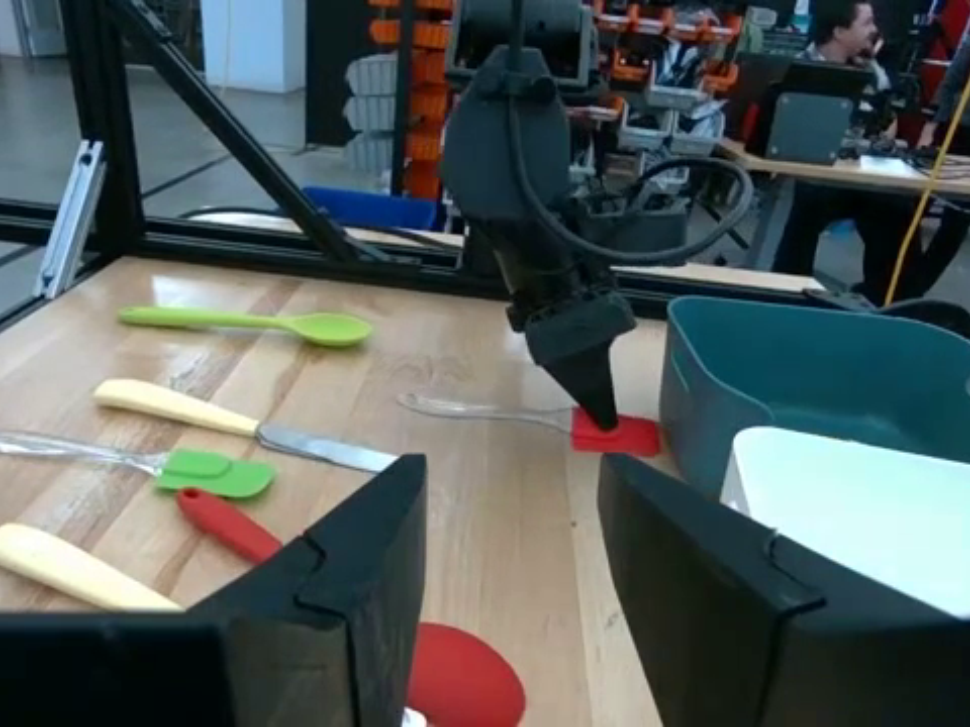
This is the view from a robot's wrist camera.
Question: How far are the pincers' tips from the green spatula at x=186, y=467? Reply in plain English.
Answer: From the fingertips, the distance to the green spatula at x=186, y=467 comes to 300 millimetres.

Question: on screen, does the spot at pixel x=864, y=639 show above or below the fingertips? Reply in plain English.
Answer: In the picture, the spot at pixel x=864, y=639 is below the fingertips.

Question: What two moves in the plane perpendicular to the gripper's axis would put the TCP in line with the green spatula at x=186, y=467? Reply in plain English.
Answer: The in-plane displacement from the gripper axis to the green spatula at x=186, y=467 amounts to 156 millimetres to the left and 126 millimetres down.

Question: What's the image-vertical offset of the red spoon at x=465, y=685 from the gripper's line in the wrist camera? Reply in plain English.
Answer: In the gripper's frame, the red spoon at x=465, y=685 sits relative to its pointing line, up or down, at 161 millimetres down.

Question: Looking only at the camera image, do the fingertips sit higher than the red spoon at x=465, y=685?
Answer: Yes.

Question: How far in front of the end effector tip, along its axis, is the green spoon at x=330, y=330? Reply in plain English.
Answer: The gripper's remaining advance to be level with the green spoon at x=330, y=330 is 394 millimetres.

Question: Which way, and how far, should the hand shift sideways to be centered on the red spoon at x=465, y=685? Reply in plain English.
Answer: Compared with the fingertips, the red spoon at x=465, y=685 sits off to the side by 3 millimetres to the left.

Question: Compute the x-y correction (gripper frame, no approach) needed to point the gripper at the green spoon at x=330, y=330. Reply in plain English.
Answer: The in-plane displacement from the gripper axis to the green spoon at x=330, y=330 amounts to 103 millimetres to the left and 101 millimetres down.

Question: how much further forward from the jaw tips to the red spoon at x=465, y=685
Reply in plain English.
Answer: The axial distance from the jaws to the red spoon at x=465, y=685 is 106 millimetres.

